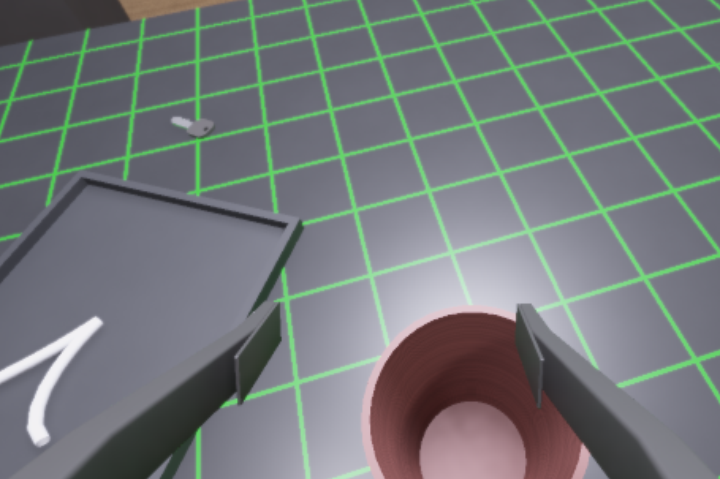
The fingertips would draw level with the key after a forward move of 243mm.
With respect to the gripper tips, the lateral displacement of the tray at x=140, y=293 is 168mm left.
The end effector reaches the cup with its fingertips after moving 28mm right, 84mm down and 71mm forward.
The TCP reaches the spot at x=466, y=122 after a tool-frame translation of 39mm right, 58mm up and 235mm forward.
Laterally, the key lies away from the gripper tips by 175mm left.
